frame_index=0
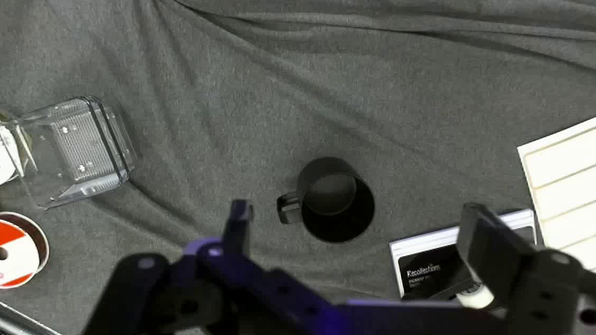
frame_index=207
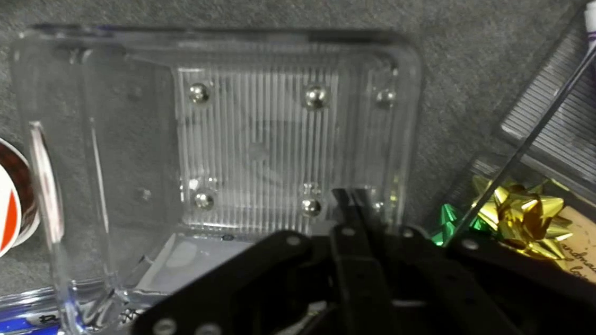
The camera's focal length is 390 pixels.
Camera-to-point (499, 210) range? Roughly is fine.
It's 0.25 m away.
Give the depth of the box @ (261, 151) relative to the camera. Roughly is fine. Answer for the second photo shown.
Looks like 0.18 m.
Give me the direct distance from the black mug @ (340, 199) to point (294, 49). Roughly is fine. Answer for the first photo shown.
Roughly 0.20 m.
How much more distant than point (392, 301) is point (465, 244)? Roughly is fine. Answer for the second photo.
About 0.03 m.
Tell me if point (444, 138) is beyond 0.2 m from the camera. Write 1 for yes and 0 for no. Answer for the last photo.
1
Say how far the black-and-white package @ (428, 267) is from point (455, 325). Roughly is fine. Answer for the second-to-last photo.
Approximately 0.50 m.
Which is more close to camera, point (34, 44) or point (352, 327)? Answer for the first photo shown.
That's point (352, 327).
